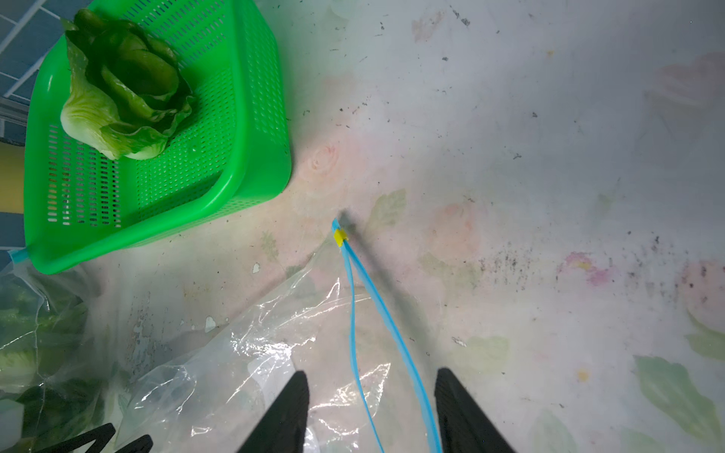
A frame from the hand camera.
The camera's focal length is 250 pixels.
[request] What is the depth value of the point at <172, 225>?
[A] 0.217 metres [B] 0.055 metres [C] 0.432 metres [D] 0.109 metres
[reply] A
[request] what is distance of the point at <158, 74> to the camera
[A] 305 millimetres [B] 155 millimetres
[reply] A
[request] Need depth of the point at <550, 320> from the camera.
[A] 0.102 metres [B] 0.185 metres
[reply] B
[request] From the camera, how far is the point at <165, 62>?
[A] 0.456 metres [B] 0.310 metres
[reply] B
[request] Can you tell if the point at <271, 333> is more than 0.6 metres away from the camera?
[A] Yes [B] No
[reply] B
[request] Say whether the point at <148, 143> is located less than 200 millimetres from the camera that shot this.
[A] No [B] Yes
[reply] A
